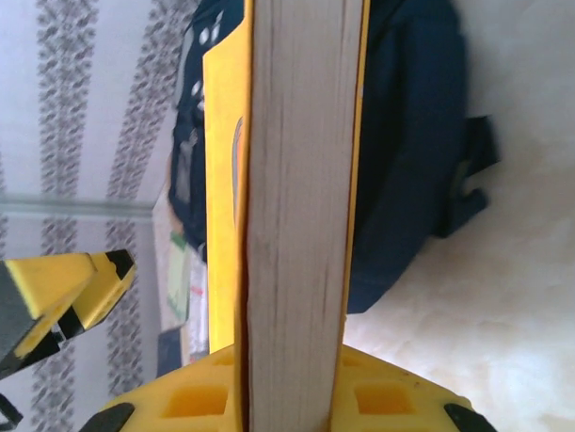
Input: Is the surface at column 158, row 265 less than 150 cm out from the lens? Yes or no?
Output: yes
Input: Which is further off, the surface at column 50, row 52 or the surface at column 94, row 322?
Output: the surface at column 50, row 52
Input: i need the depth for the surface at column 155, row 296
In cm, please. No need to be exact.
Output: 88 cm
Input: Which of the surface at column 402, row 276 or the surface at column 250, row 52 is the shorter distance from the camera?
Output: the surface at column 250, row 52
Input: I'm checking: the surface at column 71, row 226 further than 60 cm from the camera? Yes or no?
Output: yes
